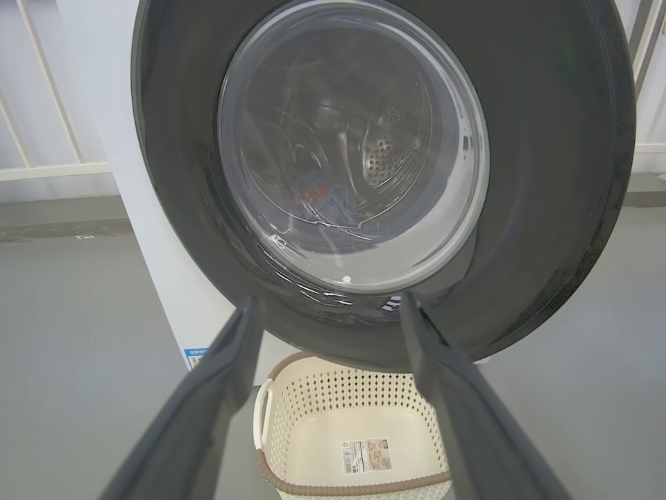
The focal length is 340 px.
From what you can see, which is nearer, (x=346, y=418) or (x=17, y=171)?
(x=346, y=418)

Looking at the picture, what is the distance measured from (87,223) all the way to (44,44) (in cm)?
51.3

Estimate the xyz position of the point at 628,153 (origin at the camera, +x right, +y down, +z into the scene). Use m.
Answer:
(0.192, -0.062, 0.207)

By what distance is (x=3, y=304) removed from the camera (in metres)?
0.86

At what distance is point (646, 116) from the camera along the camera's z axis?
1.23 metres

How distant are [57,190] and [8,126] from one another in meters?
0.24

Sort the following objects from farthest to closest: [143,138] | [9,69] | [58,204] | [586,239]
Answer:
[58,204] → [9,69] → [143,138] → [586,239]

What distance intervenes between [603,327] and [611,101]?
2.405 ft

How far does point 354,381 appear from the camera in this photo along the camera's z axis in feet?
1.88

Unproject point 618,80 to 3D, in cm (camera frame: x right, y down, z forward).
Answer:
(17.2, -10.2, 19.0)

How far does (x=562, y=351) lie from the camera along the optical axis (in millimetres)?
677

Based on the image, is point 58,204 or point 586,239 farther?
point 58,204

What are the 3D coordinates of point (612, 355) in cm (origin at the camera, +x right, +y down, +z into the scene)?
(56.8, 21.6, 66.0)

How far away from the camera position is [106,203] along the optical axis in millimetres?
1153

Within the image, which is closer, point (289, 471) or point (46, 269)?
point (289, 471)

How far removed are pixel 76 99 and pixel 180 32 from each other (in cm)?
93.6

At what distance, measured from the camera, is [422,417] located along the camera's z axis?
1.838 ft

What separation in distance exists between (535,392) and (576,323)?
0.826ft

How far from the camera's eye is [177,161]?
373 millimetres

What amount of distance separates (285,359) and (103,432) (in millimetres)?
343

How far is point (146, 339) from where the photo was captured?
0.75 meters

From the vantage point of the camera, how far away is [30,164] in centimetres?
108.0

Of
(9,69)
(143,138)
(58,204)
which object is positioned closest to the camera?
(143,138)
